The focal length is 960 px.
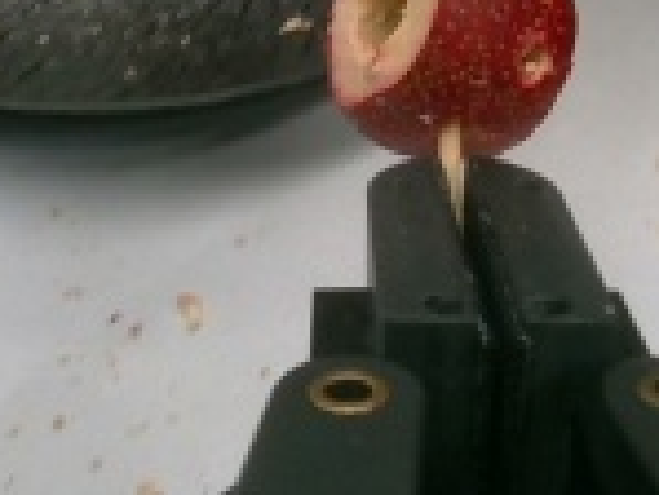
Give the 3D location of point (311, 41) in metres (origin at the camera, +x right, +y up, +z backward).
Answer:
(-0.004, 0.044, -0.201)

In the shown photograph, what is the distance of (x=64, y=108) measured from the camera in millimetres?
180

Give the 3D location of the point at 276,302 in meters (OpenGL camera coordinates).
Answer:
(-0.010, -0.010, -0.185)

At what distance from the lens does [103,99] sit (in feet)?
0.60

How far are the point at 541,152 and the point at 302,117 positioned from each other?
0.05 metres

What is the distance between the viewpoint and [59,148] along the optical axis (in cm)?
20.5

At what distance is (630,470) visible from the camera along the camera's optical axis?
6.6 cm

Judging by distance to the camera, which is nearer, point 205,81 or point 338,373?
point 338,373

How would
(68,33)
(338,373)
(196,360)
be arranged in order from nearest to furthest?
1. (338,373)
2. (196,360)
3. (68,33)

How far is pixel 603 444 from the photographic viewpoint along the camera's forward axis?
2.74 inches

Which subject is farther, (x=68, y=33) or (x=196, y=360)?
(x=68, y=33)

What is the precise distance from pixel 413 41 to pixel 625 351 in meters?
0.04

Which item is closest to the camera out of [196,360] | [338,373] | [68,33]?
[338,373]

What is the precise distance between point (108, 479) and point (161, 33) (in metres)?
0.10

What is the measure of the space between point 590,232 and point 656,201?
0.02 metres

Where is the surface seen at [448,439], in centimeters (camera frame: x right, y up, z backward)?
(1.0, -1.6, -7.9)

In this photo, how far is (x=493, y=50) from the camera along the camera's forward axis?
0.09 metres

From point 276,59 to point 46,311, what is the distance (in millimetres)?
67

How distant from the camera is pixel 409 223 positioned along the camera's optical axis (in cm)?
9.2

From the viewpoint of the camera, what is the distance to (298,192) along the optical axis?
0.20 m

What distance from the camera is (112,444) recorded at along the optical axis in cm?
16.7

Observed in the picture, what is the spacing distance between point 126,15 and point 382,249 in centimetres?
14.4
